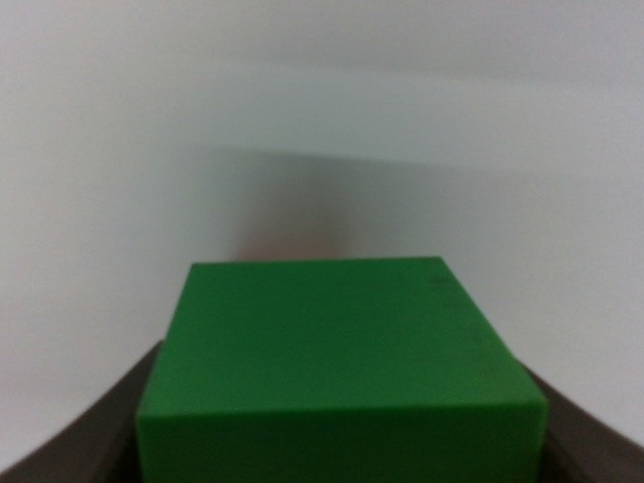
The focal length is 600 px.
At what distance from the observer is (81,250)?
22.4 cm

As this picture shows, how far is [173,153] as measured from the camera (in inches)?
8.78

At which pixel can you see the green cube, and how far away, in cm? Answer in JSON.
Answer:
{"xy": [341, 369], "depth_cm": 9.5}

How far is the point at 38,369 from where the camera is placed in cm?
22.8

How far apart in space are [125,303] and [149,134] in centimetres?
6.5

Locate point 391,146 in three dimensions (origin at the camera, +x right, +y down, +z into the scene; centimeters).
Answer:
(2.6, -3.5, 22.8)

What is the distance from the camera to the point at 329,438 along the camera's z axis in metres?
0.085

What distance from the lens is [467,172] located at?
0.231 m

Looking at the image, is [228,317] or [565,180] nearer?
[228,317]

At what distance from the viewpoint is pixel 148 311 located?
0.750 feet

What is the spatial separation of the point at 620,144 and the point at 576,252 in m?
0.043

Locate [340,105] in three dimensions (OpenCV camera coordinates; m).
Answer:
(0.007, -0.050, 0.226)

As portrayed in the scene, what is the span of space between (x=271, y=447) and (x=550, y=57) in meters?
0.194

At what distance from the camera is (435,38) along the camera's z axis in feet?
0.738

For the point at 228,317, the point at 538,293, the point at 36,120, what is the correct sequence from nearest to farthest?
1. the point at 228,317
2. the point at 36,120
3. the point at 538,293

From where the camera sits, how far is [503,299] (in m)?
0.236

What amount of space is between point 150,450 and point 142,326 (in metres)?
0.154

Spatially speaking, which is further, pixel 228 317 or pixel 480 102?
pixel 480 102
